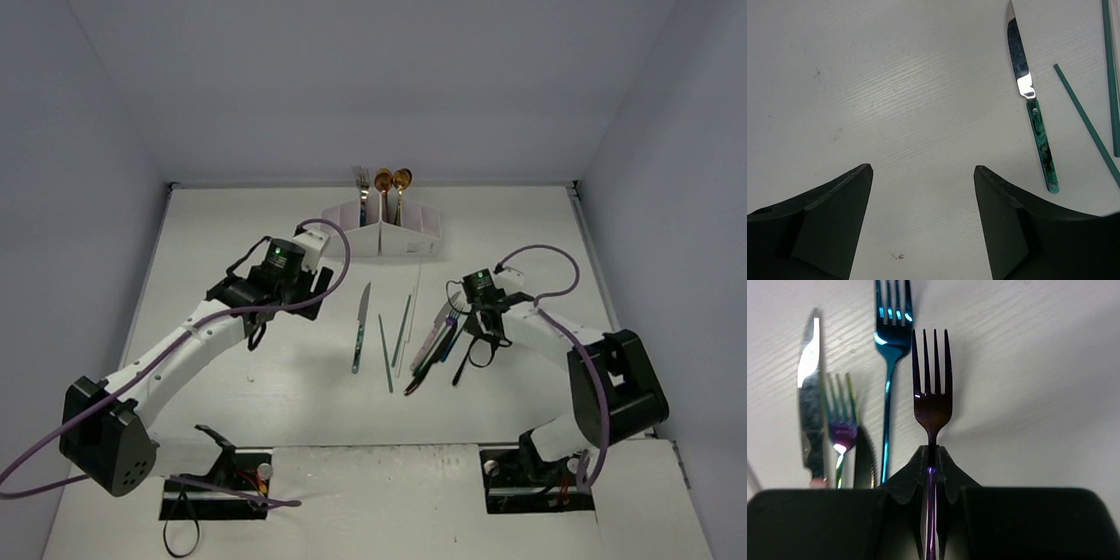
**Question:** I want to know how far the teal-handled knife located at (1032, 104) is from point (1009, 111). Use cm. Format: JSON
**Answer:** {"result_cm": 2.8}

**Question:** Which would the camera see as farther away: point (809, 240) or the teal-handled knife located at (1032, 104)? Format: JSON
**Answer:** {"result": "teal-handled knife located at (1032, 104)"}

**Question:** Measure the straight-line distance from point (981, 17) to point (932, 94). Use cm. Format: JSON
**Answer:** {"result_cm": 10.9}

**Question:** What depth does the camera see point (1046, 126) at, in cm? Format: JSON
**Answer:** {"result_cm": 27.5}

